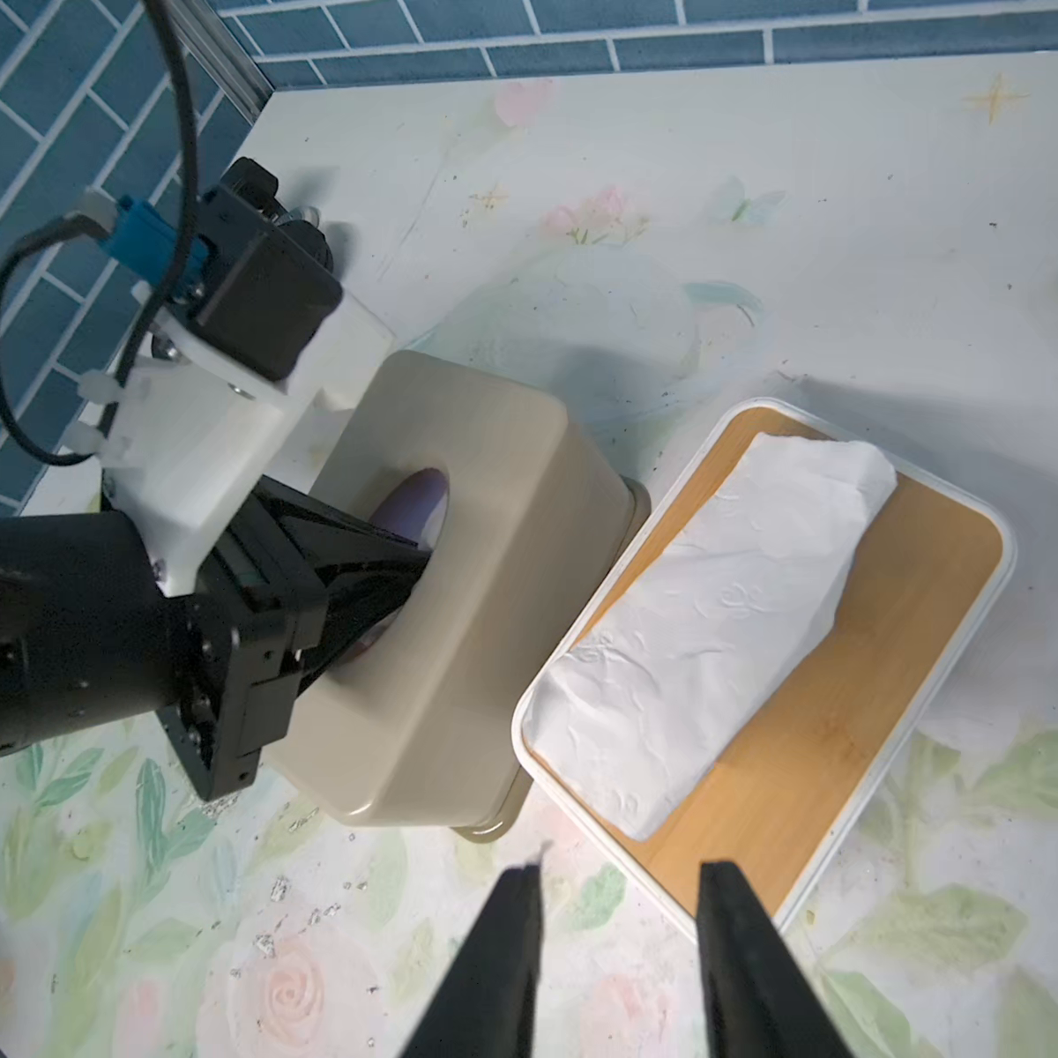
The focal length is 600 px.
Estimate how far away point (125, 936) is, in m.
0.339
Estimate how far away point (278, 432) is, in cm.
15.2
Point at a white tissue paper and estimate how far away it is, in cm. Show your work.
Pixel: (644, 699)
Opposite edges: (567, 786), (874, 446)
Apparent size = √((874 − 567)² + (786 − 446)²) = 458 px
Physical size ≈ 13.7 cm
Distance from the camera = focal length × physical size / apparent size = 600 × 13.7 / 458 = 17.9 cm
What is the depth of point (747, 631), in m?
0.180
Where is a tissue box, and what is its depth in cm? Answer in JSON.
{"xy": [779, 799], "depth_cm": 20.8}
